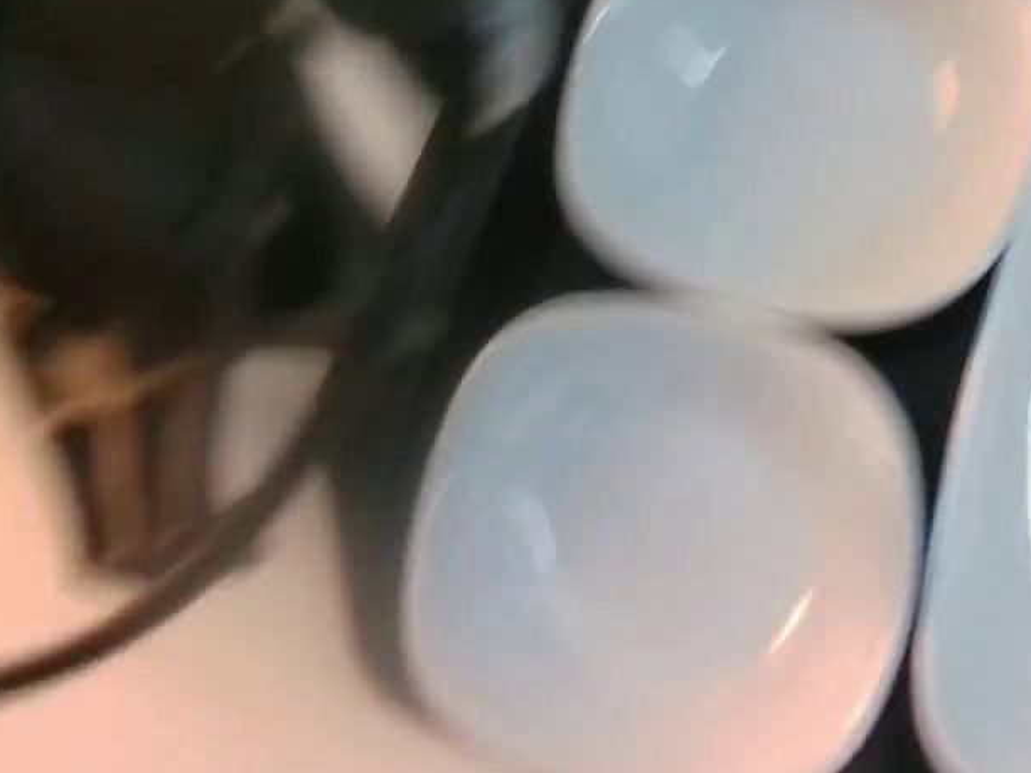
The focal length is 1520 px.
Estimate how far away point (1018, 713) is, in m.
0.383
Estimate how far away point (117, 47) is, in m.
0.242
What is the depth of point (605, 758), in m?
0.398
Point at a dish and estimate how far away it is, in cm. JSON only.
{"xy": [671, 490], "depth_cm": 41.7}
